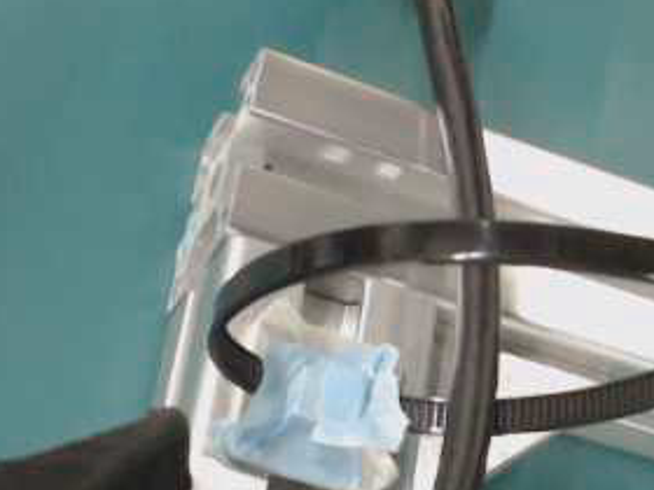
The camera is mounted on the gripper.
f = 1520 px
| distance from camera to the spot at pixel (328, 264) | 0.14 metres. |
| the spot at pixel (197, 458) distance from viewpoint | 0.17 metres. |
| farthest of the spot at pixel (15, 243) and the spot at pixel (370, 460) | The spot at pixel (15, 243). |
| the spot at pixel (398, 386) camera distance | 0.17 metres. |
| the spot at pixel (110, 250) depth (from camera) | 0.20 metres. |
